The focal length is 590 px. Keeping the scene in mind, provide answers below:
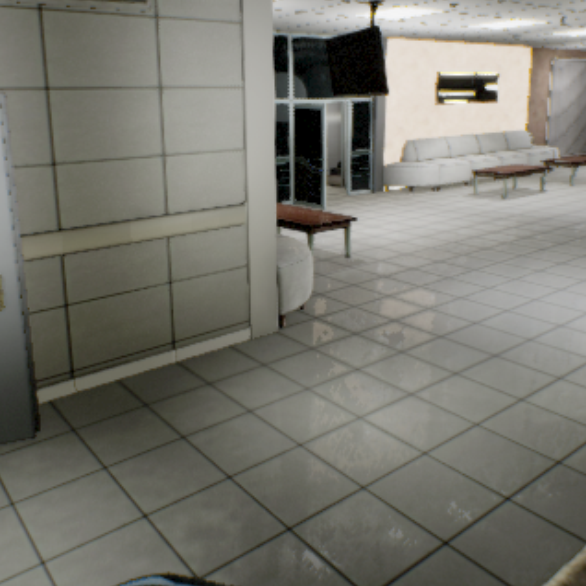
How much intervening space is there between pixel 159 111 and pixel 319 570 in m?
3.04

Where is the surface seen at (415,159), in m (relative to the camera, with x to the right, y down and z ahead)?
(2.72, -3.07, 13.29)

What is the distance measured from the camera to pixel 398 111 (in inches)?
513

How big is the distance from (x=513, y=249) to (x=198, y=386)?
535cm

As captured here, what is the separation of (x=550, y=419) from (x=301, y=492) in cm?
174

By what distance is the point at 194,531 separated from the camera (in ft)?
9.54

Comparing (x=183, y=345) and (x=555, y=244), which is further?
(x=555, y=244)

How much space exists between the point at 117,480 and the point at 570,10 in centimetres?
966

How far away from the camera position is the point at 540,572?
2.74 meters

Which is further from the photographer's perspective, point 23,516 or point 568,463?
point 568,463

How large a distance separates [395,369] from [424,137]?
10392mm

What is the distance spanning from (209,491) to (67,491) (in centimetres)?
75

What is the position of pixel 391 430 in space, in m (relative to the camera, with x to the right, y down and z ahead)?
(0.58, 0.81, 3.78)

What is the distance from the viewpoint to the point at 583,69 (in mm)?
17480

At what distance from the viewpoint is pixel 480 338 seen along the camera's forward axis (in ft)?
17.0

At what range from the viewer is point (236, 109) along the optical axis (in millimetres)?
4508

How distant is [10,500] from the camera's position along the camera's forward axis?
10.1ft

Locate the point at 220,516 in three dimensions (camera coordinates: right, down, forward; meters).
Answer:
(-0.37, 1.07, 3.01)

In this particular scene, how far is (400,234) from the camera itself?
354 inches

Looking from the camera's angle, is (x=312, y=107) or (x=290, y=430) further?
(x=312, y=107)

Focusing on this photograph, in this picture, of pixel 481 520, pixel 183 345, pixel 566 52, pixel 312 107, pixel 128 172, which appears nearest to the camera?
pixel 481 520

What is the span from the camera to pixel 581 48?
16731mm

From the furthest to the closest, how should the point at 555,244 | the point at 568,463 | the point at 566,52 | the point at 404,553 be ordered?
the point at 566,52, the point at 555,244, the point at 568,463, the point at 404,553
